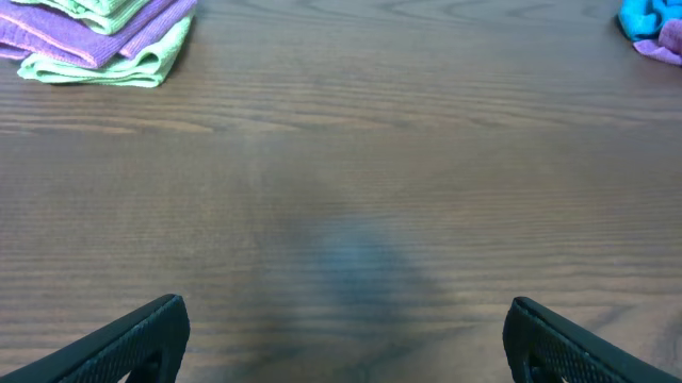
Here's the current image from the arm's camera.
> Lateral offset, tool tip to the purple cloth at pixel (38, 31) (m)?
left 0.249
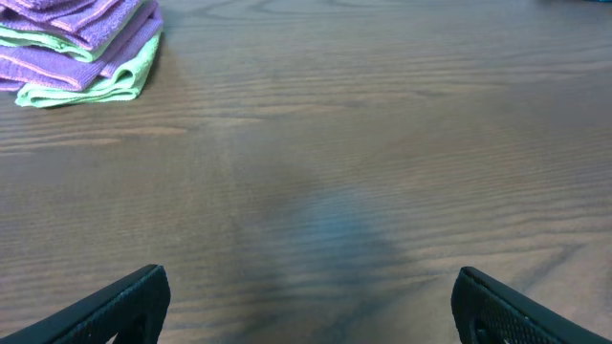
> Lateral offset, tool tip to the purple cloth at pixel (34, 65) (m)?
left 0.260
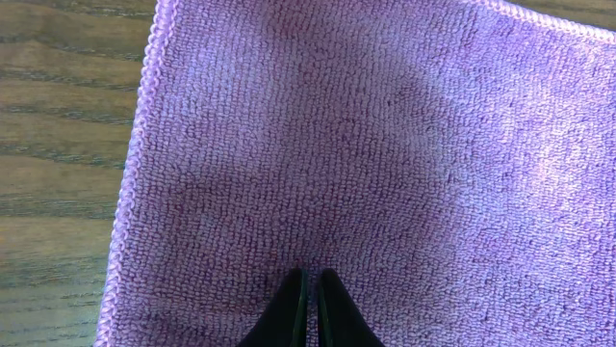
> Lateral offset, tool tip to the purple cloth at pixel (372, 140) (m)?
right 0.021
